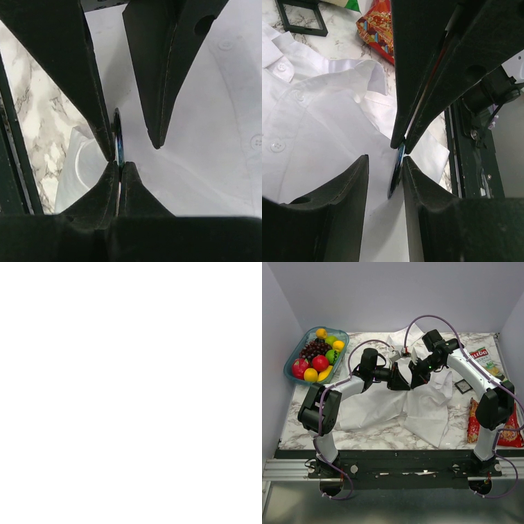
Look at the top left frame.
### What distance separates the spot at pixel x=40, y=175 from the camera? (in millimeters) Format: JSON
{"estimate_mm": 382}

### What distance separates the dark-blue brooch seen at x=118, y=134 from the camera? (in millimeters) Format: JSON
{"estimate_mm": 149}

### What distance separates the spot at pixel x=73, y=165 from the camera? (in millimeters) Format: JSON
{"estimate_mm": 346}

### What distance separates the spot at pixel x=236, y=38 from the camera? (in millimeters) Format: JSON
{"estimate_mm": 261}

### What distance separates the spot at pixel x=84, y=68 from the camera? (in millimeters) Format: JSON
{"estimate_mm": 93}

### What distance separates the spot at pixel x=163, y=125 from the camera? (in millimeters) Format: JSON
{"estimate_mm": 141}

